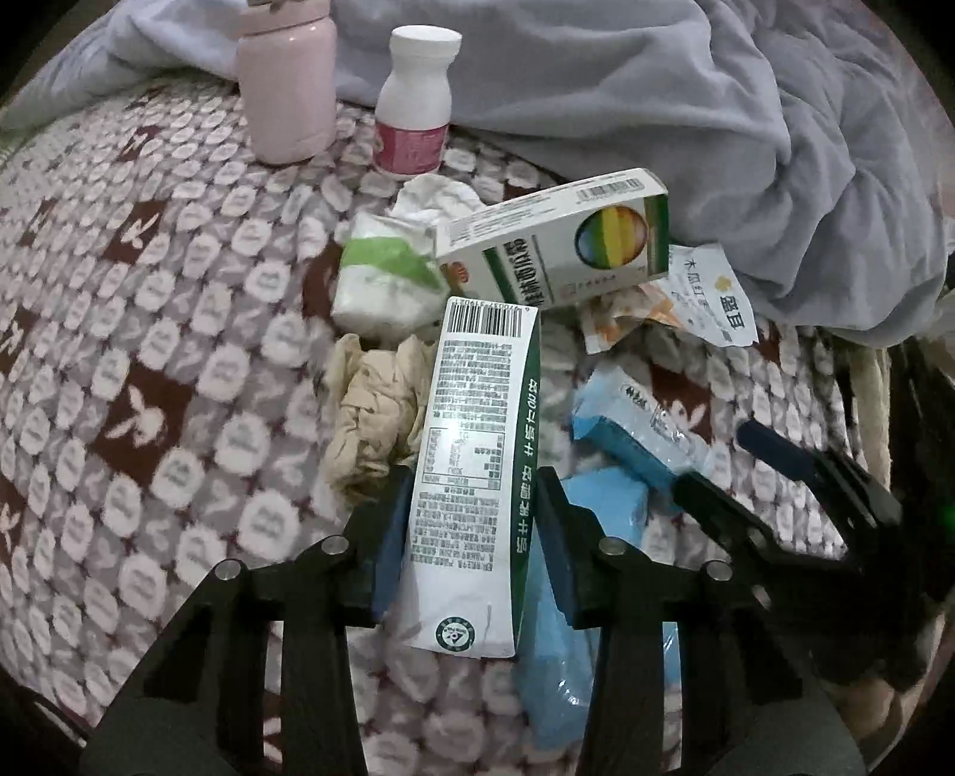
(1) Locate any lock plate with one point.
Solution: Not visible
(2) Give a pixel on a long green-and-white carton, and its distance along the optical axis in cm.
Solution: x=477, y=471, 10 centimetres
